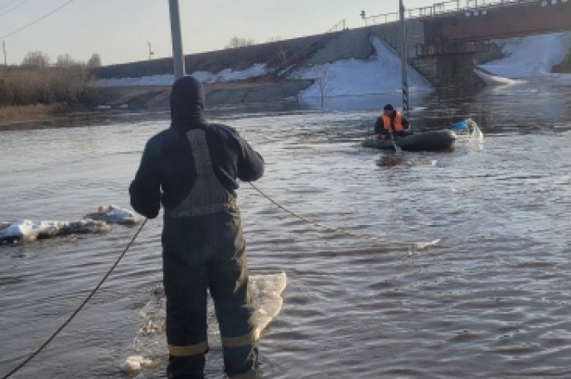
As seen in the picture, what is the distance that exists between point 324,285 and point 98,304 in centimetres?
243

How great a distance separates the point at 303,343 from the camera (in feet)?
18.9

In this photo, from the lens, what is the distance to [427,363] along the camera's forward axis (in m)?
5.13

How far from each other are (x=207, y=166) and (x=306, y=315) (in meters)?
2.20

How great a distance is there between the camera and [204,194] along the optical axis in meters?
4.86

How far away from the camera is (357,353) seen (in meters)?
5.45

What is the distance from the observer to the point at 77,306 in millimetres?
7323

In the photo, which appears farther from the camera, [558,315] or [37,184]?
[37,184]

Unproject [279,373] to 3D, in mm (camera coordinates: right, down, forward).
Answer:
(-42, 1384, 5186)

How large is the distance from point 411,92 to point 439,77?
5.20 meters

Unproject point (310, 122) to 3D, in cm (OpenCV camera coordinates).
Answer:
(142, -387, 3865)

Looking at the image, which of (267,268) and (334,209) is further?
(334,209)

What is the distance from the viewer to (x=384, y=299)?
22.2ft

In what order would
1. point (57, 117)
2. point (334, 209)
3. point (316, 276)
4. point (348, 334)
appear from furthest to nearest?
point (57, 117), point (334, 209), point (316, 276), point (348, 334)

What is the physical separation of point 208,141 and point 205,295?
1.11 meters

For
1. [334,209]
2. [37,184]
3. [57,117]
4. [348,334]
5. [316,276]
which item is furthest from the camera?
[57,117]

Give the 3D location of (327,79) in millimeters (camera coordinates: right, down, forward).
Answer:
(4816, -12517, 76737)

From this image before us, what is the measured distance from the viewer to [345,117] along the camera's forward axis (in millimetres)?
40784

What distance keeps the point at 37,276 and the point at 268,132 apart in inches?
983

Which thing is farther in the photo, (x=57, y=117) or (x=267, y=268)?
(x=57, y=117)

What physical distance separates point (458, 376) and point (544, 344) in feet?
2.95

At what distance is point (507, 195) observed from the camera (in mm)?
12072

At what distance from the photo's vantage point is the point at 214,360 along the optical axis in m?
5.53
